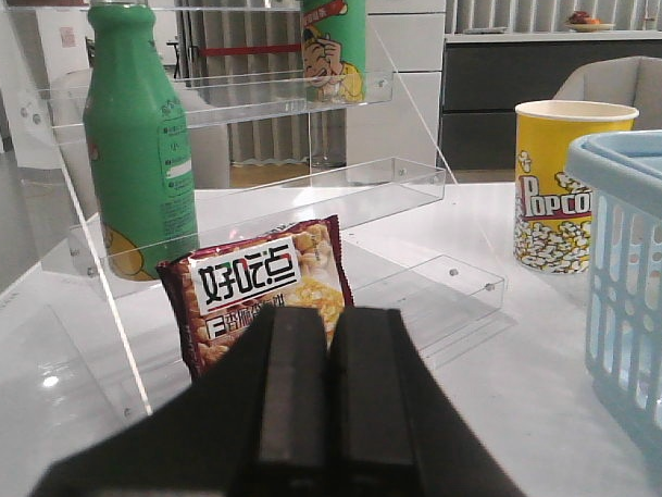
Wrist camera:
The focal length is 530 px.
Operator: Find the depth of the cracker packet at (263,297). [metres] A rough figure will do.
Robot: 0.37 metres
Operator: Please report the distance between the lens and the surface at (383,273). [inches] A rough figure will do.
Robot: 24 inches
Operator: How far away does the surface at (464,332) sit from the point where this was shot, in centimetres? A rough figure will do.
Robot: 50 centimetres
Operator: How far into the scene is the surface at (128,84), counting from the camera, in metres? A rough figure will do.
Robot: 0.33 metres
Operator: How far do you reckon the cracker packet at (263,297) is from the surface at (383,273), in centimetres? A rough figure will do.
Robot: 26 centimetres
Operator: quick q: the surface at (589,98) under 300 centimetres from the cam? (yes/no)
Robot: yes
